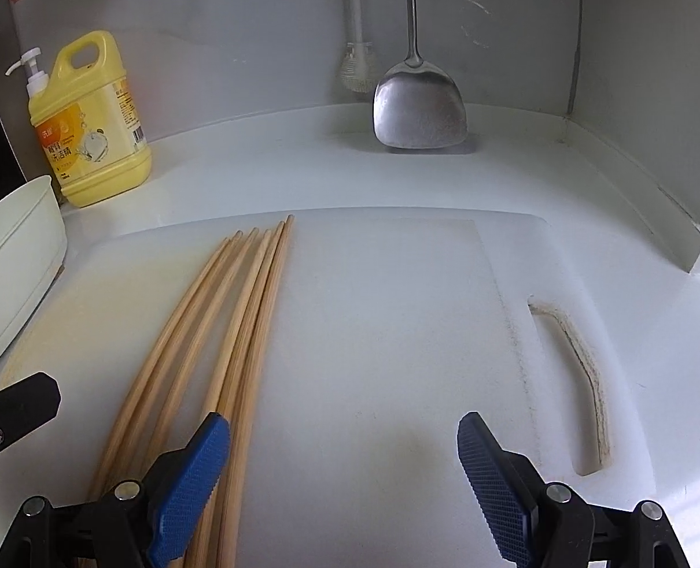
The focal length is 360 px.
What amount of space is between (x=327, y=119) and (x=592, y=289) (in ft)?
1.115

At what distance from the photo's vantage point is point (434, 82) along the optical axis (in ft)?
1.004

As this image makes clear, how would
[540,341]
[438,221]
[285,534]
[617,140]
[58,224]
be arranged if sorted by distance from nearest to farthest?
[285,534] < [540,341] < [438,221] < [58,224] < [617,140]

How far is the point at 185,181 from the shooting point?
35.8 centimetres

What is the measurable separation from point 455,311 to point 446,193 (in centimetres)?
14.4

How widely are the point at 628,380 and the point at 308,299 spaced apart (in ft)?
0.577

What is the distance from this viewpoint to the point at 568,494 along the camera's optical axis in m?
0.061

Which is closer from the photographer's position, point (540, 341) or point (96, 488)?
point (96, 488)

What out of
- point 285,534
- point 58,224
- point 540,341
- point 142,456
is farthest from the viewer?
point 58,224

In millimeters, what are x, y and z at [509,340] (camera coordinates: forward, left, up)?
(154, -75, -25)

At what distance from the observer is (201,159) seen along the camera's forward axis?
40.3 cm

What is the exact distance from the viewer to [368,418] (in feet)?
0.428

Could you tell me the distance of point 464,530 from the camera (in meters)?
0.095

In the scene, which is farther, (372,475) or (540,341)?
(540,341)

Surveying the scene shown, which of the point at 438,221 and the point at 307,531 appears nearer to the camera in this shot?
the point at 307,531

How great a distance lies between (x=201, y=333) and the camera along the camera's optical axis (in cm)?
16.7

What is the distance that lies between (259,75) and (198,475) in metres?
0.423

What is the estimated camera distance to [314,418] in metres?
0.132

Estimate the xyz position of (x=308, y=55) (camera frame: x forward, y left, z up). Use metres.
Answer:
(0.353, 0.046, 0.270)

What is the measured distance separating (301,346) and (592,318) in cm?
15.5

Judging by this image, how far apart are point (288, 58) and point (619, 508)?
0.475m

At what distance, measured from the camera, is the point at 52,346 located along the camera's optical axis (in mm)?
174

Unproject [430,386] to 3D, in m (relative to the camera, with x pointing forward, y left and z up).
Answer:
(0.139, -0.033, -0.042)
